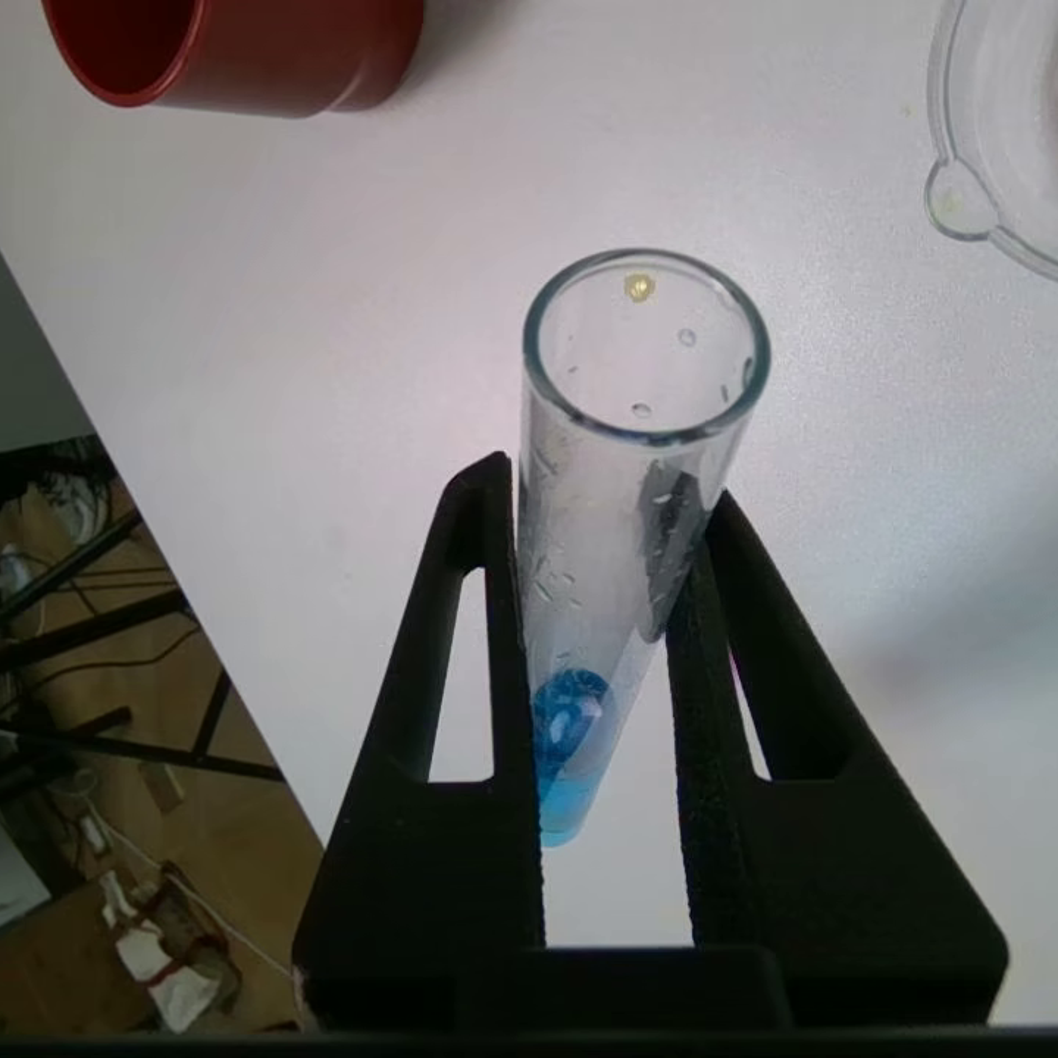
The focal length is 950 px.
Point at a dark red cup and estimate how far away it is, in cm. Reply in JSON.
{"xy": [238, 52], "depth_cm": 25.6}
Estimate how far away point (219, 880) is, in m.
2.059
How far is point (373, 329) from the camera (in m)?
0.357
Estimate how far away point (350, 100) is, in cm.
31.4
